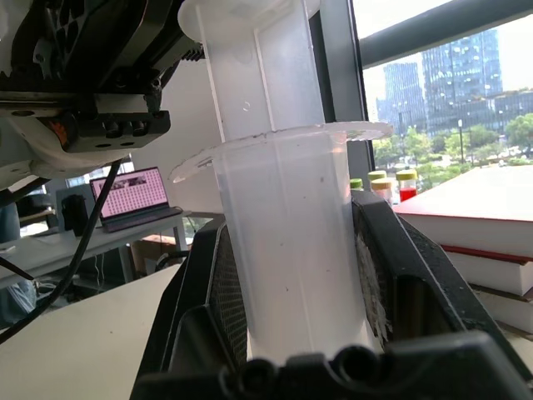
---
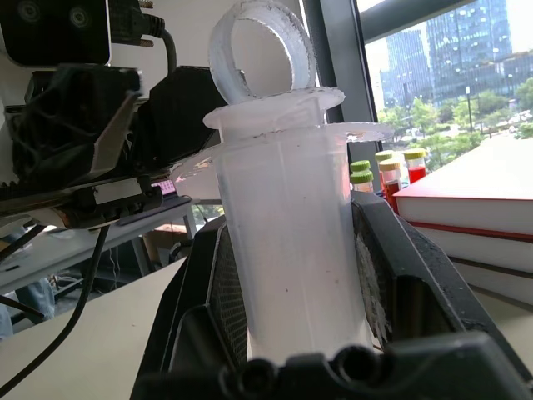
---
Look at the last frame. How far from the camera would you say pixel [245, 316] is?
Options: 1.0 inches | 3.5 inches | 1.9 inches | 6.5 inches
3.5 inches

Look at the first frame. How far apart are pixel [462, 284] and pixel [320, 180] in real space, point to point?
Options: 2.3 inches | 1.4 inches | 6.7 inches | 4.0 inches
1.4 inches

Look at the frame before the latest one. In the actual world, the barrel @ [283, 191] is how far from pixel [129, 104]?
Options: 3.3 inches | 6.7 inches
3.3 inches

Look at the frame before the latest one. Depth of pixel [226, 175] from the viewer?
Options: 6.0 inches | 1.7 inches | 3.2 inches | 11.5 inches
3.2 inches

